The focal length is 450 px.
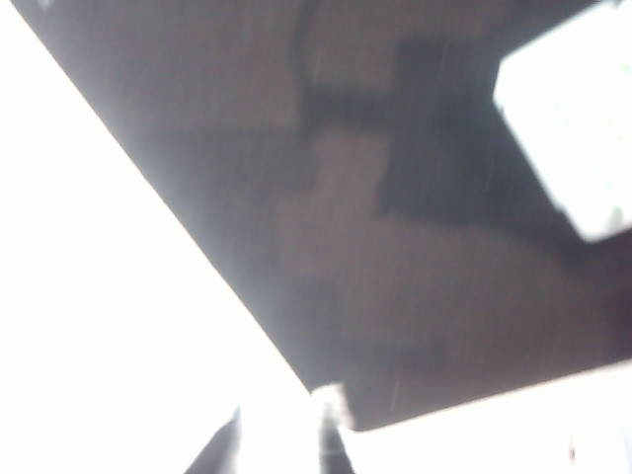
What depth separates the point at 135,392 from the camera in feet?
0.981

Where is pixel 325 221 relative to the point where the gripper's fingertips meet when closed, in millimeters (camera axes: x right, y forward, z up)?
(10, 103, 45)

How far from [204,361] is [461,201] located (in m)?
0.176

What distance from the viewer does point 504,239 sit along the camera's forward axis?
0.573 ft

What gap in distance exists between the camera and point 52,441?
0.364m

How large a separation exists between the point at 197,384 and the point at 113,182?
0.130 m

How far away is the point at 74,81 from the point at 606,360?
266 mm

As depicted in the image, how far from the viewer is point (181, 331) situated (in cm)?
26.1

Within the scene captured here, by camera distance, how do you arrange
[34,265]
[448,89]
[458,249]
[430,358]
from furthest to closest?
1. [34,265]
2. [430,358]
3. [458,249]
4. [448,89]

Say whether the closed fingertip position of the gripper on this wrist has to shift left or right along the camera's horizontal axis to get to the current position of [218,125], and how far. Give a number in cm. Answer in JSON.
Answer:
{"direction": "left", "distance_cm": 3.7}

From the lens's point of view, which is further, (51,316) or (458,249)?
(51,316)

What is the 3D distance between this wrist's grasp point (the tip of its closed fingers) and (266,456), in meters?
0.212

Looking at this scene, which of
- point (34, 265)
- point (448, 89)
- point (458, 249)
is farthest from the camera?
point (34, 265)

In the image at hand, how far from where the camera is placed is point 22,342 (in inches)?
12.65

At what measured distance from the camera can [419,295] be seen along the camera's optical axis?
0.197 metres

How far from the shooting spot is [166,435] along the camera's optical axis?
30.7 centimetres

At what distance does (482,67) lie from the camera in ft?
0.502

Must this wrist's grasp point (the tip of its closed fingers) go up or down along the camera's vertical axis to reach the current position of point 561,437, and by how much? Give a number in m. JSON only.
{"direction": "down", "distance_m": 0.053}

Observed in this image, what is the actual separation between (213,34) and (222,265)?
0.351ft

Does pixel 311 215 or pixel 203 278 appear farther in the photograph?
pixel 203 278

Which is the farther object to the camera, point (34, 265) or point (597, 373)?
point (34, 265)

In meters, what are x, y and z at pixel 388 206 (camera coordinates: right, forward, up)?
(0.027, 0.185, 0.013)

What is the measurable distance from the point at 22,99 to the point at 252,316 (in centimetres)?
16.4

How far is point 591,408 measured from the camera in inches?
7.65

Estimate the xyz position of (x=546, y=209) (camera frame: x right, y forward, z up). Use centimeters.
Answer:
(8.1, 16.5, 1.0)

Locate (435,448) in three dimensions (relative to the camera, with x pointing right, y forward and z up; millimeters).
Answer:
(57, 232, -109)

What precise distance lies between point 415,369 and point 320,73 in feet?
0.459
